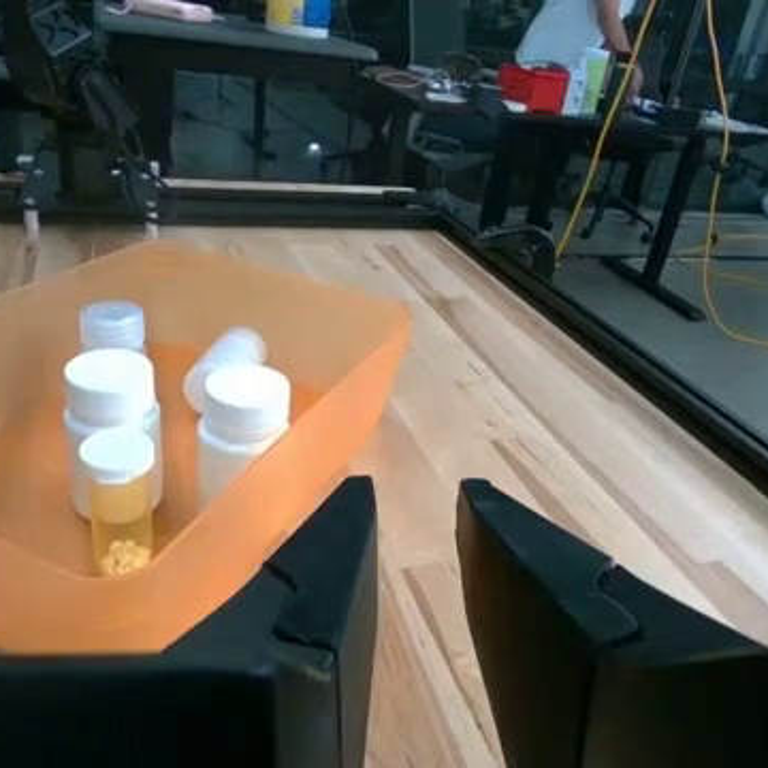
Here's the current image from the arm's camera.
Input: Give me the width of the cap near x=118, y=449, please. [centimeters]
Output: 2.6 centimeters.
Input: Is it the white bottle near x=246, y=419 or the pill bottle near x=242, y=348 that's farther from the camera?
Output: The pill bottle.
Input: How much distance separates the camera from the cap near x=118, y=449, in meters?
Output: 0.250 meters.
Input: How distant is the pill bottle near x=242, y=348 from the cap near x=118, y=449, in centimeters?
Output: 15.9 centimeters.
